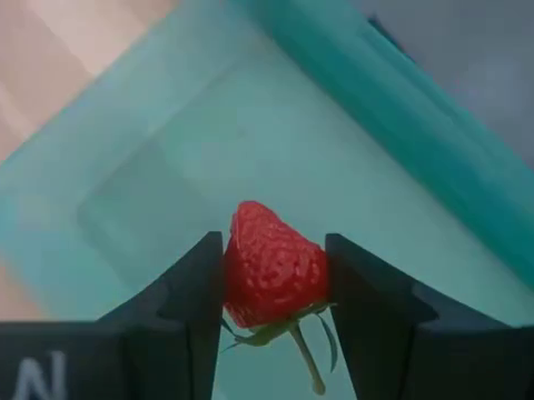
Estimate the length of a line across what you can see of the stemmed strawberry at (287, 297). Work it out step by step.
Actual span ~ 2.7 cm
Edge pixels: (226, 295), (326, 299)
Span in the image = sqrt((326 - 226)**2 + (299 - 295)**2) = 100 px
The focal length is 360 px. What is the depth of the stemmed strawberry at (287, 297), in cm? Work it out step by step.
Depth = focal length * actual span / span in the image = 360 * 2.7 / 100 = 9.7 cm
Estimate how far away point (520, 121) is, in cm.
21.3
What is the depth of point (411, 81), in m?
0.16
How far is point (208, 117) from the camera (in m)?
0.22
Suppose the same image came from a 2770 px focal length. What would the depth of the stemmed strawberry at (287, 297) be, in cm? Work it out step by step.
Depth = focal length * actual span / span in the image = 2770 * 2.7 / 100 = 74.8 cm
